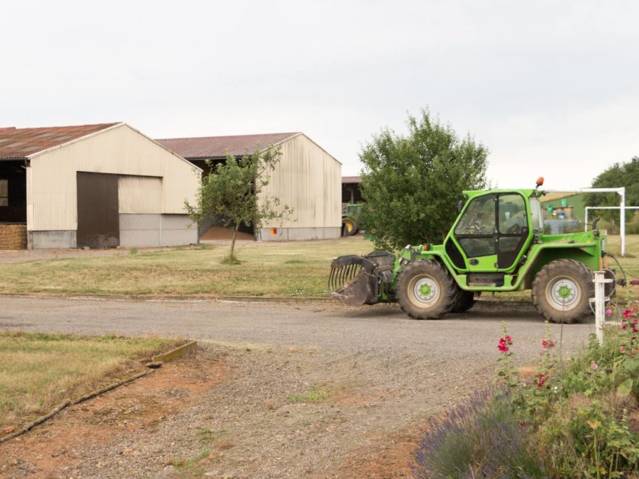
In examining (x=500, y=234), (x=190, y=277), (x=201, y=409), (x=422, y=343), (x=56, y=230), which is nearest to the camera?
(x=201, y=409)

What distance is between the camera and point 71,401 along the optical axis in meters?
7.94

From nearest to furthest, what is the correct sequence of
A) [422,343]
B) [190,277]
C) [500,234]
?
[422,343], [500,234], [190,277]

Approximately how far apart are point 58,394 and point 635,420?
547 cm

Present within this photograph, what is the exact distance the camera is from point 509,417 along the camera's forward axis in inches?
216

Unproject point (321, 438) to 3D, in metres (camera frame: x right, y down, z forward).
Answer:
(0.02, 1.70, 6.80)

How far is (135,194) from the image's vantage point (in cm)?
4046

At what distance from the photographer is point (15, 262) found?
90.5 ft

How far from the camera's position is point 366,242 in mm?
45965

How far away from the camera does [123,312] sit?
1593 centimetres

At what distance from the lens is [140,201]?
4071cm

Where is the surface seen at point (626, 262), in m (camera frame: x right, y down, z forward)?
(9.43, 0.72, 24.63)

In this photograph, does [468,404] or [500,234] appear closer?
[468,404]

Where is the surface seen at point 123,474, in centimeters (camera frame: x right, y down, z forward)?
(-154, 185, 622)

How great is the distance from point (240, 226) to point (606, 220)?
25031 mm

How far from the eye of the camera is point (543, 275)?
13.6 m

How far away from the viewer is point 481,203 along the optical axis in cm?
1406

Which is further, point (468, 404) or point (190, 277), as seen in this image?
point (190, 277)

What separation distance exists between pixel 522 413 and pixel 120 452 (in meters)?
3.35

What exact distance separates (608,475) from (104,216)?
117 feet

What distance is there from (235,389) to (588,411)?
4.50 metres

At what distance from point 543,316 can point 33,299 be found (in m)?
11.9

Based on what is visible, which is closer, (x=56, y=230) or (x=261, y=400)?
(x=261, y=400)
